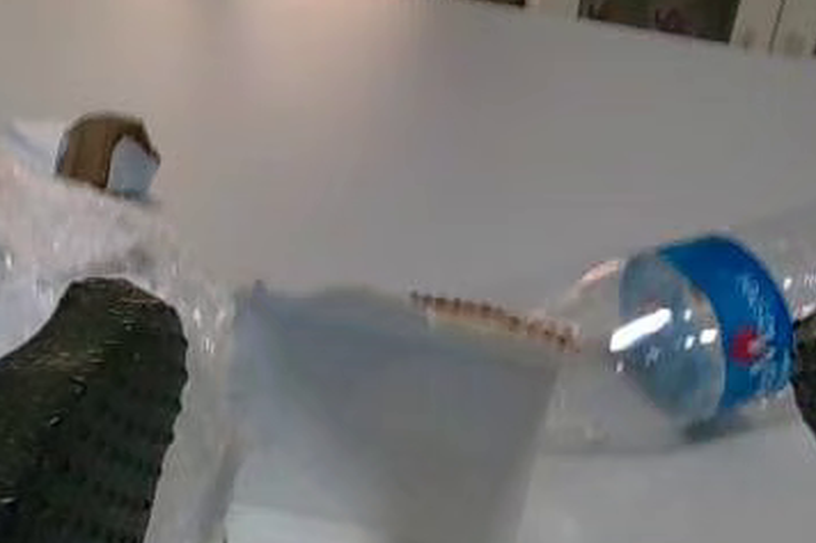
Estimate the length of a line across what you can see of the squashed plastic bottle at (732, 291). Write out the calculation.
True span ~ 4.6 cm
Edge pixels: (715, 234), (765, 398)
Apparent span = sqrt((765 - 715)**2 + (398 - 234)**2) = 171 px
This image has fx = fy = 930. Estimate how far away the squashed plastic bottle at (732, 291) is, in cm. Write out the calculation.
Depth = focal length * true span / apparent span = 930 * 4.6 / 171 = 25.0 cm
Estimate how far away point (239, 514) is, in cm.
17.0
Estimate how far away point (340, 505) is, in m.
0.170
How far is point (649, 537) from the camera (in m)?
0.215
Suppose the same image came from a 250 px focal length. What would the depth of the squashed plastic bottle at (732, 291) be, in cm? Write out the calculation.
Depth = focal length * true span / apparent span = 250 * 4.6 / 171 = 6.7 cm
